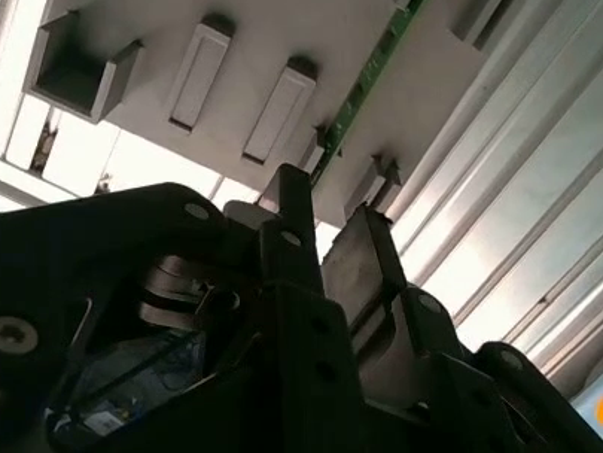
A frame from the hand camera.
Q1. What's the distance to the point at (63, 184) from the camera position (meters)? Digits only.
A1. 0.350

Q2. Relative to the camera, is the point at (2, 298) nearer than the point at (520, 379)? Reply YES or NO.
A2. YES

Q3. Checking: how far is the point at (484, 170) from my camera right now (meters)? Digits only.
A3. 0.339

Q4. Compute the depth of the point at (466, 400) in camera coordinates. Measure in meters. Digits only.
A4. 0.092

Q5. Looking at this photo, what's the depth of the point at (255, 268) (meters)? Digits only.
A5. 0.117

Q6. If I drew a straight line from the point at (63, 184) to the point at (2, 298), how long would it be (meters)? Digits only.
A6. 0.296

